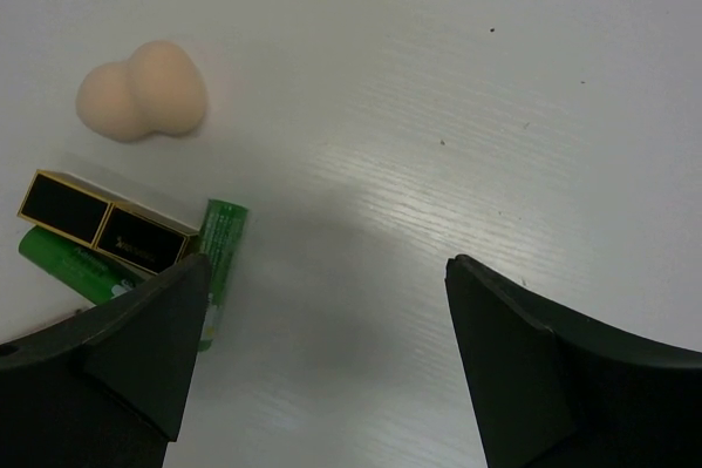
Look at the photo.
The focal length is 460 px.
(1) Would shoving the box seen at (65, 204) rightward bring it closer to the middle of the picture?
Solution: yes
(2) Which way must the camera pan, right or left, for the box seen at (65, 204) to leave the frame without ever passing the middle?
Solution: right
